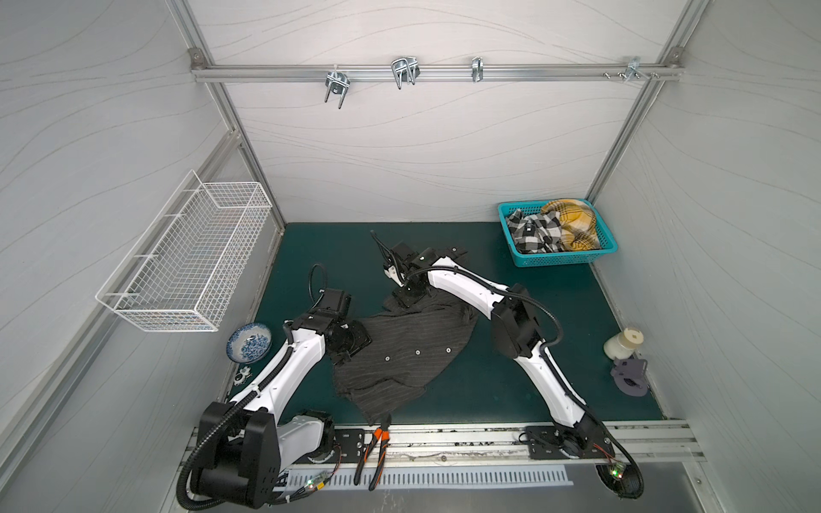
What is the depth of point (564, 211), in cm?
111.6
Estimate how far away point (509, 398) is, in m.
0.83
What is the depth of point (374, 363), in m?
0.87
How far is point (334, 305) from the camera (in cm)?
68.4
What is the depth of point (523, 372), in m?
0.67
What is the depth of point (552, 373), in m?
0.63
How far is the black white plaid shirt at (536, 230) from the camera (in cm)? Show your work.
Real span ≈ 17.5 cm
Endpoints: (511, 231), (561, 229)
Apparent span = √((561 − 511)² + (231 − 229)²) = 50 px
Focal length ≈ 310 px
Depth = focal length × real span ÷ apparent span = 310 × 17.5 ÷ 50 = 108.5 cm
